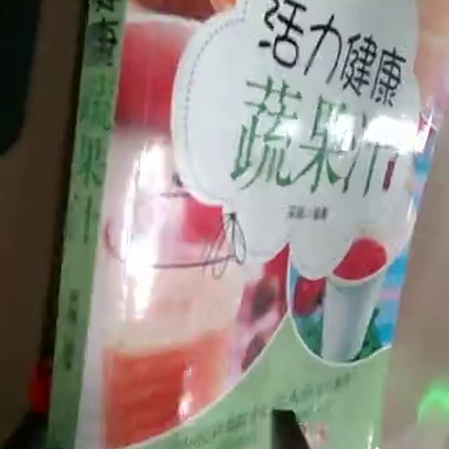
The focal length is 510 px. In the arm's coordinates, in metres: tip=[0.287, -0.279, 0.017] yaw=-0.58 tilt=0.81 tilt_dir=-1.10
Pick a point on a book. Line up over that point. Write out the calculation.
Book: at (257, 229)
Where the gripper would land: (166, 427)
Offset right in the picture ≈ 0.039 m
Offset up in the picture ≈ 0.054 m
Picture right, in the arm's axes = (cos(yaw), sin(yaw)) = (cos(-0.58), sin(-0.58)) = (0.836, -0.548)
Picture up, in the arm's axes = (-sin(yaw), cos(yaw)) = (0.548, 0.836)
Move = offset right · picture right + offset up · picture up = 0.039 · (0.836, -0.548) + 0.054 · (0.548, 0.836) = (0.062, 0.024) m
Target = tip + move = (0.287, -0.279) + (0.062, 0.024) = (0.349, -0.255) m
Length of the move = √(0.062² + 0.024²) = 0.066 m
Lined up before moving (within 0.02 m)? 0.066 ≥ 0.02, so no
